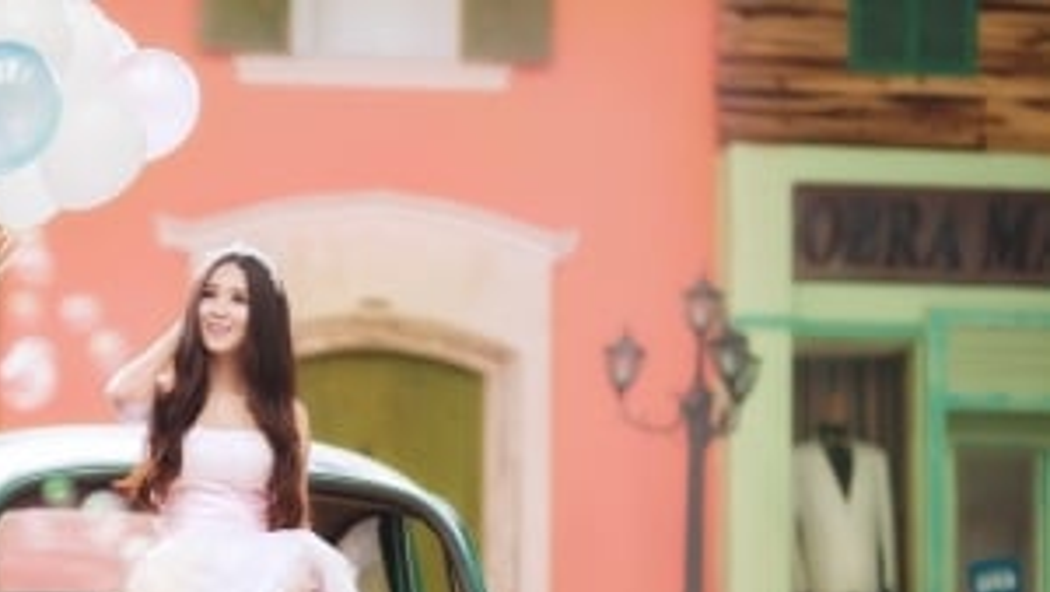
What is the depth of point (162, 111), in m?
11.406
